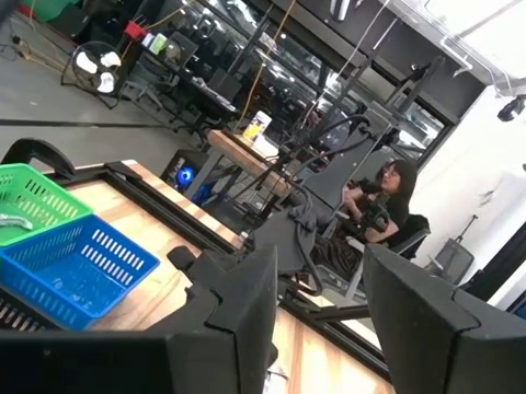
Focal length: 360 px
Operator: How much further along its pointing direction must the tool tip go to reach the level of the blue bin at (75,267)?
Robot: 291 mm
Operator: Up or down, going by the wrist camera, to point the end effector at the blue bin at (75,267)?
Robot: Down
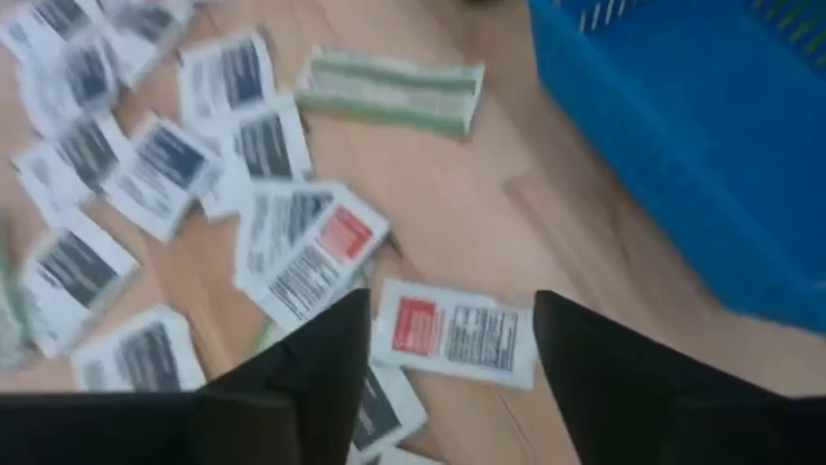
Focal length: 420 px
Operator: How much further along its pointing direction must the tool tip go to reach the level of the red-printed packet at (311,273)?
Robot: 65 mm
Operator: Up or down, going by the wrist camera, to point the end effector at the white packet at (445,331)?
Robot: Down
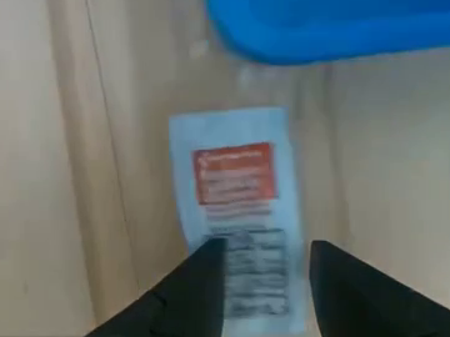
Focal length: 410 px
Operator: How much further along its pointing direction must the tool tip go to reach the level of the blue bin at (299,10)?
Robot: 20 mm
Operator: Up or down, going by the wrist camera, to point the end effector at the blue bin?
Robot: Up
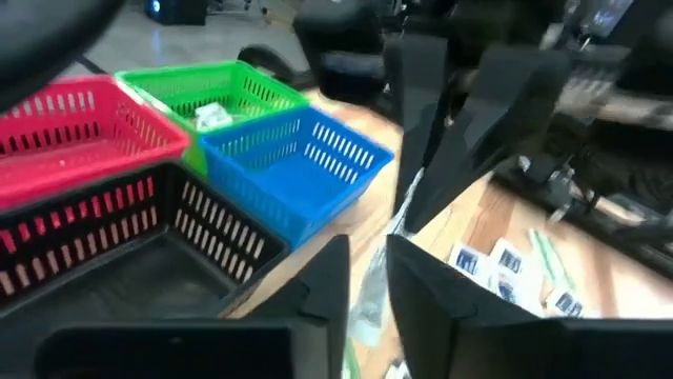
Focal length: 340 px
Operator: How much further along its pointing direction must the tool tip go to reach the level of the blue bin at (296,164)?
Robot: 259 mm
